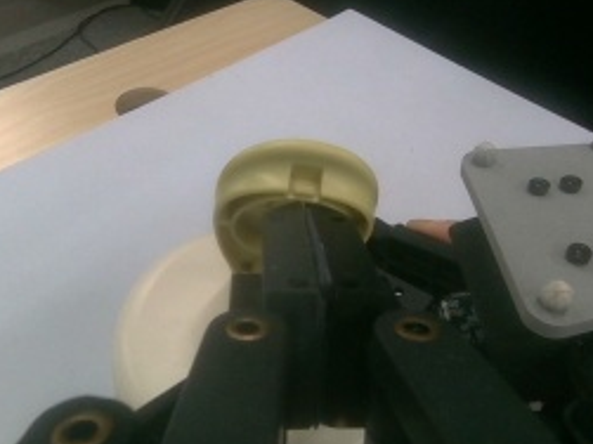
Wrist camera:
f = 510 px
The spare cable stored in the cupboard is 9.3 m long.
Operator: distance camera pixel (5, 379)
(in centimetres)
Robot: approximately 22.0 centimetres
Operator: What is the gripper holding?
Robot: A round, pale yellow object
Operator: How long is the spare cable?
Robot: The spare cable is 9.3 m long.
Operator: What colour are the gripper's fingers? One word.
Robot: Black
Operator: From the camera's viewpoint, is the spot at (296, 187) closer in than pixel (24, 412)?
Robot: yes
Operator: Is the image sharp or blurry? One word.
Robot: Blurry
